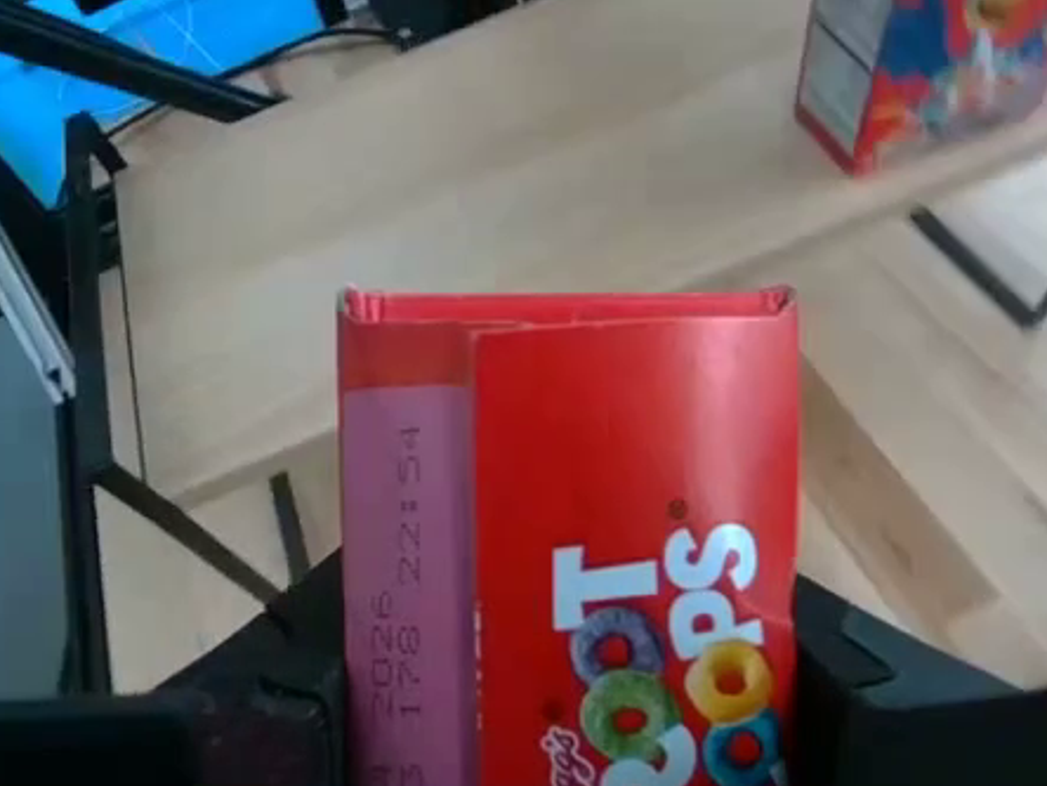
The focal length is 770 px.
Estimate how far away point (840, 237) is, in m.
0.28
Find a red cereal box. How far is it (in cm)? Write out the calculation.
Location: (569, 423)
Endpoints: (345, 564), (793, 564)
Size in the image = 793 - 345 = 448 px
Real size: about 4.1 cm
Depth = focal length * real size / size in the image = 770 * 4.1 / 448 = 7.0 cm
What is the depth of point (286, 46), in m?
0.69
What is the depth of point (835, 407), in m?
0.40
